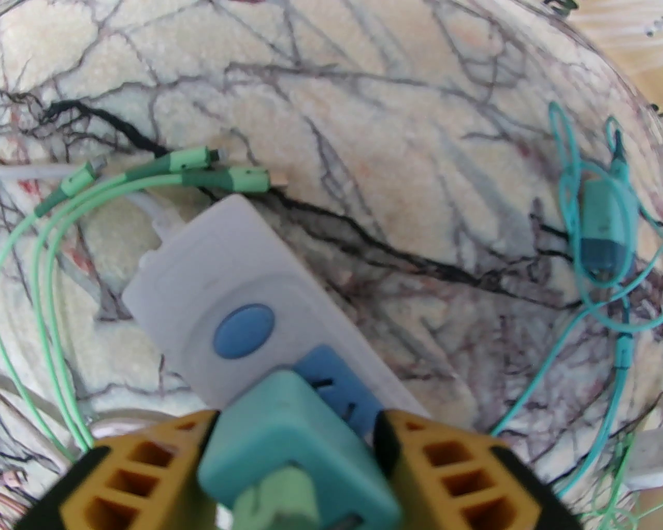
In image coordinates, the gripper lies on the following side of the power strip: right.
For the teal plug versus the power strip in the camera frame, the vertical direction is down.
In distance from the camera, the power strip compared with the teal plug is farther.
